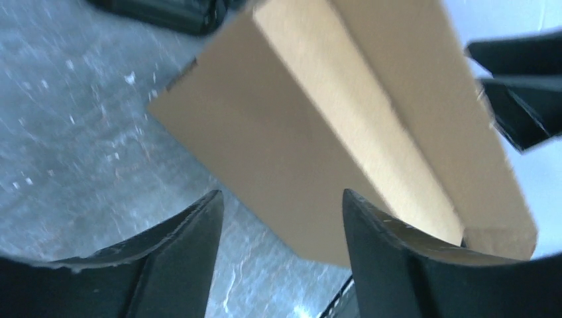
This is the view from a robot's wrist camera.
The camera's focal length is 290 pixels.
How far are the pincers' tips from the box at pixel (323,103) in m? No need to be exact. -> 0.06 m
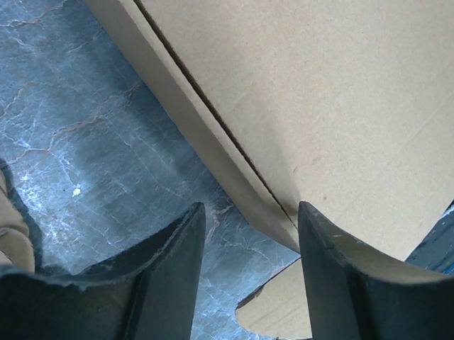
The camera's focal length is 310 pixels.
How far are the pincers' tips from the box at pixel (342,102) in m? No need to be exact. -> 0.07 m
